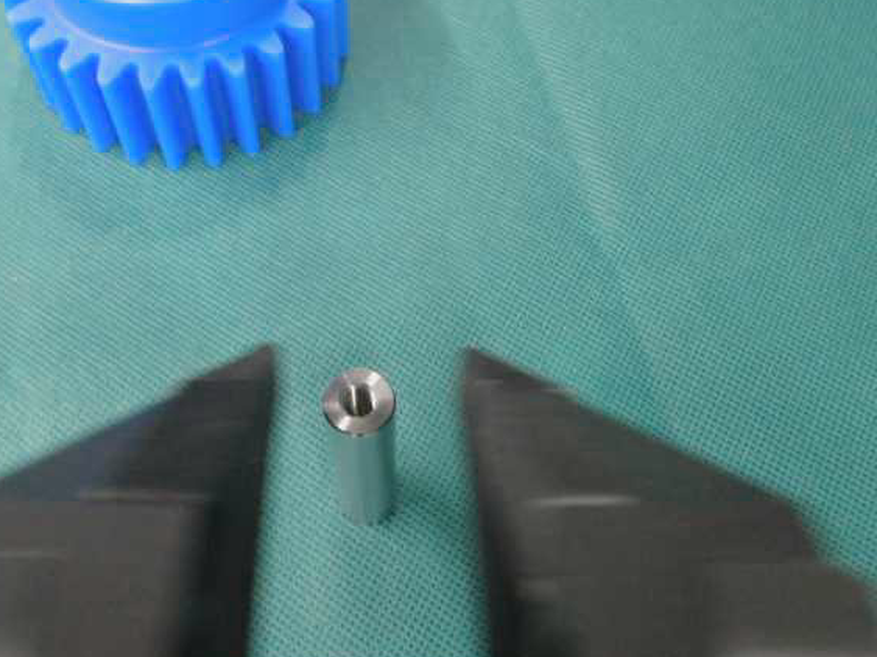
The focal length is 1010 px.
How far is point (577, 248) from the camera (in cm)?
22.7
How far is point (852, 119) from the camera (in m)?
0.24
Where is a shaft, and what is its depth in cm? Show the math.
Location: (360, 444)
Edges: (332, 446), (393, 446)
Size in pixels = 393 - 332 = 61 px
Physical size ~ 1.0 cm
Depth = focal length * physical size / size in pixels = 1010 * 1.0 / 61 = 16.6 cm
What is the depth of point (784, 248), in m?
0.23
